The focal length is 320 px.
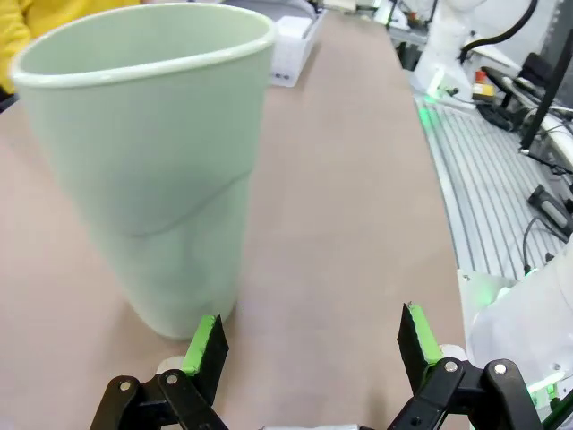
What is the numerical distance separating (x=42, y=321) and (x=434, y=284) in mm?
291

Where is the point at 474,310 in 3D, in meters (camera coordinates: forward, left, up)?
(0.361, -0.244, -0.117)

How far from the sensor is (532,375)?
0.246 m

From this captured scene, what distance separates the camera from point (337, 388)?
17.5 centimetres

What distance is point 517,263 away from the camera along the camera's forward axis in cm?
43.9

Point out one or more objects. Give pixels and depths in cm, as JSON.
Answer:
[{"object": "cup", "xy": [148, 171], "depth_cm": 8.2}, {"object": "basket", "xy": [291, 49], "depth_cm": 37.9}]

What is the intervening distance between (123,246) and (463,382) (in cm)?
12.6

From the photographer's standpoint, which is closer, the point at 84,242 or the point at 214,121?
the point at 214,121

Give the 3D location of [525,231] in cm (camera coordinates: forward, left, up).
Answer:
(45.0, -41.0, -2.0)

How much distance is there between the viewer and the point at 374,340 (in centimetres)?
19.9

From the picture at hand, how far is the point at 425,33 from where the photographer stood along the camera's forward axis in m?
1.665

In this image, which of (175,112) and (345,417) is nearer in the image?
(175,112)

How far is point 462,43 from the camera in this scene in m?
0.718

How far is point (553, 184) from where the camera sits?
633 mm

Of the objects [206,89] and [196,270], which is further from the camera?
[196,270]

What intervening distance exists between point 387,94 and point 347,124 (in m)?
0.148

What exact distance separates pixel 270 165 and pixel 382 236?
0.124m

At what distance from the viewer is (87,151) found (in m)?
0.073
